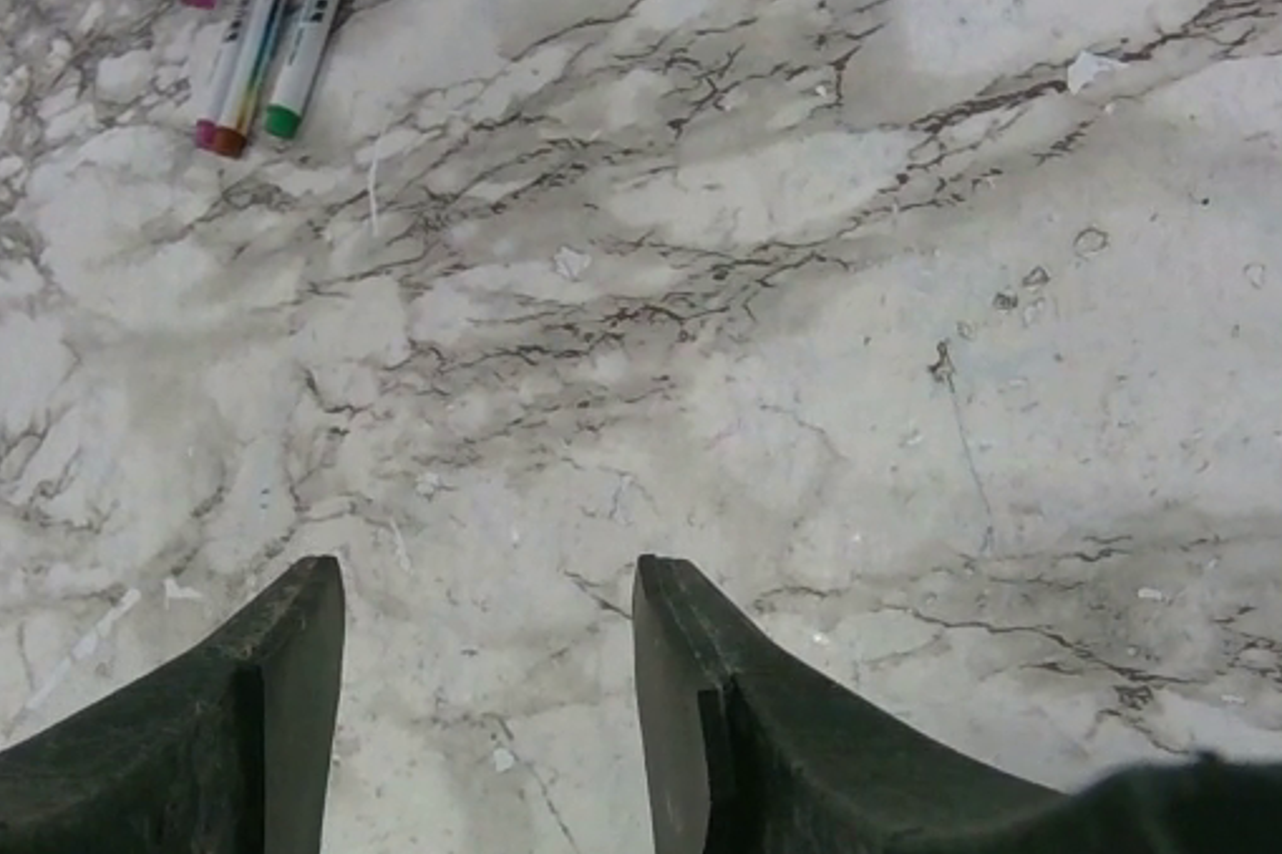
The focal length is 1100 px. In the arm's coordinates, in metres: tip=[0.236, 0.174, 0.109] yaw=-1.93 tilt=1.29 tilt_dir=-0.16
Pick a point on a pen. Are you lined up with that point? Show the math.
Pen: pixel (293, 91)
Going straight down, the gripper lands at: (768, 667)
Offset right in the picture: about -0.137 m
Offset up in the picture: about 0.193 m
Picture right, in the arm's axes = (cos(yaw), sin(yaw)) = (cos(-1.93), sin(-1.93)) = (-0.352, -0.936)
Picture up, in the arm's axes = (-sin(yaw), cos(yaw)) = (0.936, -0.352)
Move = offset right * picture right + offset up * picture up = -0.137 * (-0.352, -0.936) + 0.193 * (0.936, -0.352) = (0.229, 0.060) m
New position = tip + move = (0.236, 0.174) + (0.229, 0.060) = (0.465, 0.234) m
Length of the move = sqrt(0.229^2 + 0.060^2) = 0.237 m
Lined up (within 0.02 m)? 0.237 >= 0.02, so no
